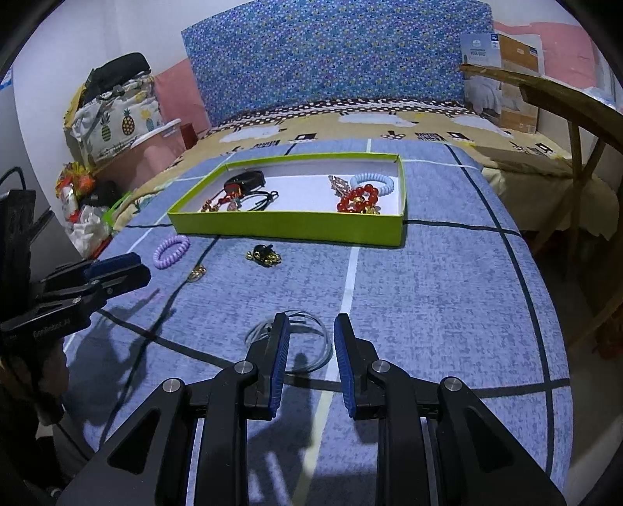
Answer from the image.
* **viewer distance to the spot at pixel <115, 332>:** 0.176 m
* **d(the spot at pixel <296, 334>, the spot at pixel <495, 310>):** 0.151 m
* **nearest pick (the spot at pixel <479, 394>, the spot at pixel <495, 310>):** the spot at pixel <479, 394>
* **depth of the spot at pixel <307, 86>:** 1.159 m
* **depth to the spot at pixel <296, 334>:** 0.160 m
